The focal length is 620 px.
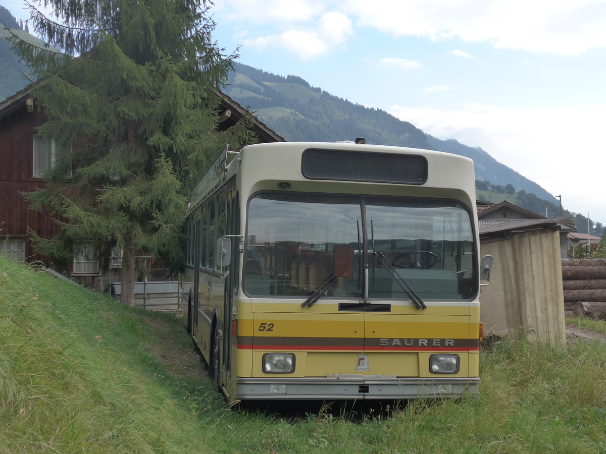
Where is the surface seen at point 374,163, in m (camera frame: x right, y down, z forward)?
(0.74, -0.65, 6.43)

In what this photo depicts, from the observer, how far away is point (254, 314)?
6.05 meters

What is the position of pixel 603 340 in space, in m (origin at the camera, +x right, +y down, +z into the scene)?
(6.21, 2.36, 12.93)

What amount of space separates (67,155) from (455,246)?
1450 cm

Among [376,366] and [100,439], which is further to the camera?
[376,366]

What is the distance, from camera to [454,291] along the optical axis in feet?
21.1

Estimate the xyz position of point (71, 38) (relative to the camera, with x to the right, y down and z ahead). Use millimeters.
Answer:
(-6843, -5602, 18500)

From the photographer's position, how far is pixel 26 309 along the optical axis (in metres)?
5.72

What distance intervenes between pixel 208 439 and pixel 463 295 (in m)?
2.90

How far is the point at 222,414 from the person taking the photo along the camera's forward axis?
655cm

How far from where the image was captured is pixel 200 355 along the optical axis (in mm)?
11930

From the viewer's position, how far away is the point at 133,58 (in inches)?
709

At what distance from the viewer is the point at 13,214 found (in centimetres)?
2181

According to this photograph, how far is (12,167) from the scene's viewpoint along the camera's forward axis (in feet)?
72.1

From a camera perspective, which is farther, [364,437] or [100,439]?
[364,437]

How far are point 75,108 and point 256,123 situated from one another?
6460 mm

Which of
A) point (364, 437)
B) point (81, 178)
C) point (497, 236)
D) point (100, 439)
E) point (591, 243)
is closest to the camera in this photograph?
point (100, 439)

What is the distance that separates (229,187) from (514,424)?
3824 mm

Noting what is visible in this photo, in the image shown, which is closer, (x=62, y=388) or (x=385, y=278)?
(x=62, y=388)

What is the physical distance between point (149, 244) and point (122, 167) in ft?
7.38

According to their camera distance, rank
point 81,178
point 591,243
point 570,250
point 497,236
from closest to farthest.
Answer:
point 497,236 < point 81,178 < point 591,243 < point 570,250

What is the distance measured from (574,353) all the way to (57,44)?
53.5 feet

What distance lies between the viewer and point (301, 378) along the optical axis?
6086mm
